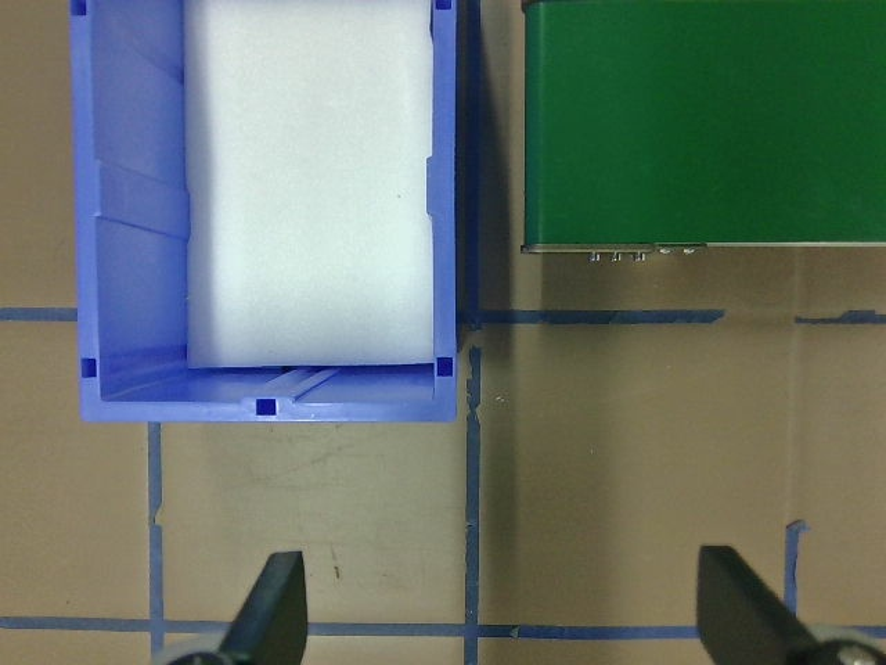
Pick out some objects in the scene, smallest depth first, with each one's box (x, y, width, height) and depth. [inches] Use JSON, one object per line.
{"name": "blue plastic bin", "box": [71, 0, 386, 421], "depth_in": 14.8}
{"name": "green metal box", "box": [525, 0, 361, 252], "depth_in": 15.5}
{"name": "white foam sheet", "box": [184, 0, 249, 367], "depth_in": 17.4}

